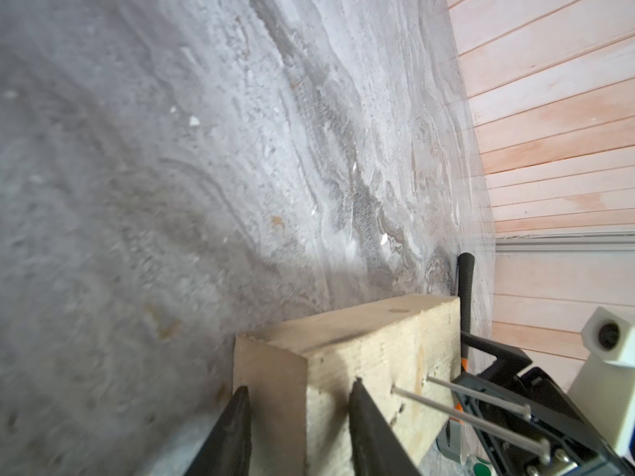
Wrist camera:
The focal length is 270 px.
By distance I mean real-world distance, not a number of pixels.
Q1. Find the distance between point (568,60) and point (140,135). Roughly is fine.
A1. 57 centimetres

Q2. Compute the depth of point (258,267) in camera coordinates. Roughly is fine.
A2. 11 centimetres

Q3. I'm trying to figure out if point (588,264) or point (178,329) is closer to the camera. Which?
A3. Point (178,329)

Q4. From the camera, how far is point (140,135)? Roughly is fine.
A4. 8 centimetres

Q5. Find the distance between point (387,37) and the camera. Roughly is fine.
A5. 22 centimetres

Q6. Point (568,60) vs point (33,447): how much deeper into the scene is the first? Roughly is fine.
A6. 36 centimetres

